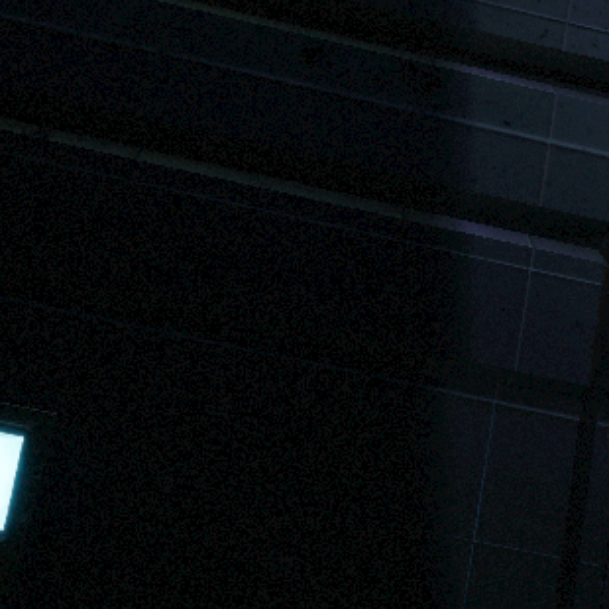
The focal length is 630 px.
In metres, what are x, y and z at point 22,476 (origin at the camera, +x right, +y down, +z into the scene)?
(-1.42, 0.83, 3.31)

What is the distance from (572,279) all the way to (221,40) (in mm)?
2374

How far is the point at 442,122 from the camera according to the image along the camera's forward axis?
345cm

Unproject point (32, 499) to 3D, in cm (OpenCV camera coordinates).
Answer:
(-142, 98, 346)

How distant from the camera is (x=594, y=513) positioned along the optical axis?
3687 mm

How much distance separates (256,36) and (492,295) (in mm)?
1953

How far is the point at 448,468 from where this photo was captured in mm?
3633

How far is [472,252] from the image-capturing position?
3.45 m

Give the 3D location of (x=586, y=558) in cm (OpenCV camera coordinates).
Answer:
(156, 136, 368)

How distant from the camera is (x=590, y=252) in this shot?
11.7ft

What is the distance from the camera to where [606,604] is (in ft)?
12.1

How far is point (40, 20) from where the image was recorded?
3.30 metres

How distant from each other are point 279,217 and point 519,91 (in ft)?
5.16

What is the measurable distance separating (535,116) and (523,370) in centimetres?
143

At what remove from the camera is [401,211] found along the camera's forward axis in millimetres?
3476

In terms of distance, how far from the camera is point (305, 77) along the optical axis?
11.1 feet
